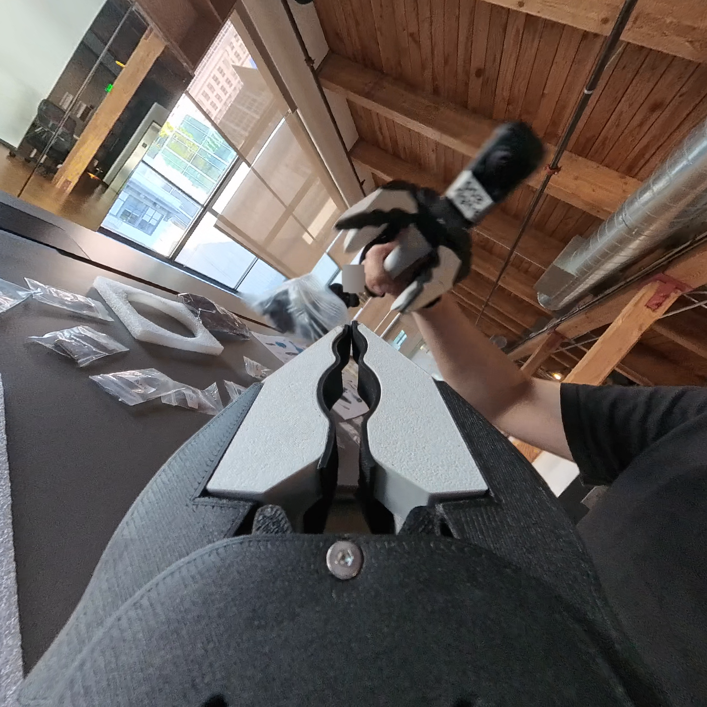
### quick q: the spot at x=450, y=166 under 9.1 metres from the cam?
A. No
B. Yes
B

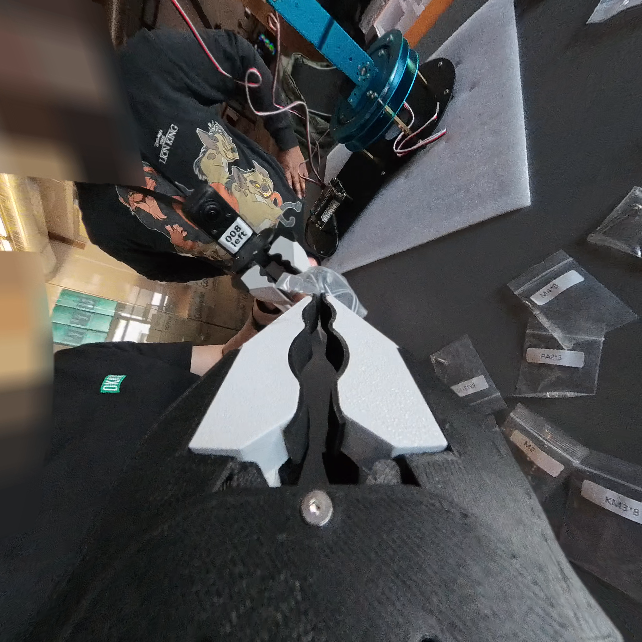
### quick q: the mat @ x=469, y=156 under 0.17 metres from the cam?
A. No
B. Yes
A

